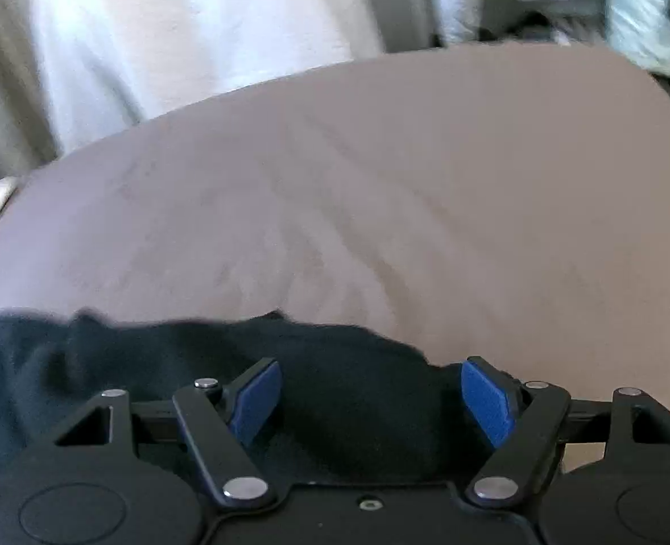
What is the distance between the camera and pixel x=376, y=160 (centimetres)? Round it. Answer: 40
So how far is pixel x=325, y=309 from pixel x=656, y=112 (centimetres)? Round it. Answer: 42
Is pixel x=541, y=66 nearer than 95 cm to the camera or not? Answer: Yes.
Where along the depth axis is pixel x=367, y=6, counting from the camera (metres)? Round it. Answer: 0.80
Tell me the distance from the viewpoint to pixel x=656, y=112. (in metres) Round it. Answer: 0.36
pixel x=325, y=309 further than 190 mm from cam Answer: Yes.
